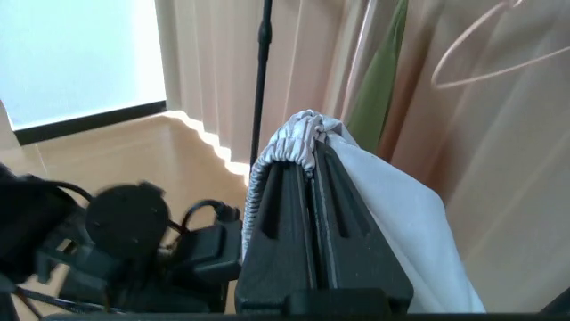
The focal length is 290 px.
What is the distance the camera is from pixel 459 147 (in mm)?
667

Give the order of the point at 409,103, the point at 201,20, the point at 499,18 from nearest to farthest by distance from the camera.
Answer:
1. the point at 499,18
2. the point at 409,103
3. the point at 201,20

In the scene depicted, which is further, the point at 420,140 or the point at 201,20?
the point at 201,20

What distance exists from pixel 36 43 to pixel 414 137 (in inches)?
67.95

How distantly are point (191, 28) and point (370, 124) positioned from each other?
3.147 feet

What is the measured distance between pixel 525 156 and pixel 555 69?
0.556 ft

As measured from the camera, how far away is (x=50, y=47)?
55.34 inches

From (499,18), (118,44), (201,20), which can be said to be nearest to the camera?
(499,18)

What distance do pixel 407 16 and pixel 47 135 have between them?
6.047ft

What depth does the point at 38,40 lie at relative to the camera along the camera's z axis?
4.477 feet

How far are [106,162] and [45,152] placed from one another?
0.357 metres

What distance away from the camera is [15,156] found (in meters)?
1.467

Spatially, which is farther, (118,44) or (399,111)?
(118,44)

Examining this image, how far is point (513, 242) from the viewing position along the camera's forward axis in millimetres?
657

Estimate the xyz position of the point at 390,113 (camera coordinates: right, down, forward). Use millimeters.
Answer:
(277, -121, 754)

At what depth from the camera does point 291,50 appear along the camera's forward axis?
89.1 cm

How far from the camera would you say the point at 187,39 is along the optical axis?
4.165ft

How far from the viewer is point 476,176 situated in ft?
2.174

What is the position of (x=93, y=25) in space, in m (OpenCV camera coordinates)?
(-0.968, -0.680, 1.440)

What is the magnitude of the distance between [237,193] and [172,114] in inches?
30.21

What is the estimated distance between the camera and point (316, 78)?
2.756 ft

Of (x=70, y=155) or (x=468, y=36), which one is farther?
(x=70, y=155)

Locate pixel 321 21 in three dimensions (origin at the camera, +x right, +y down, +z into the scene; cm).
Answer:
(9.6, -36.1, 75.2)
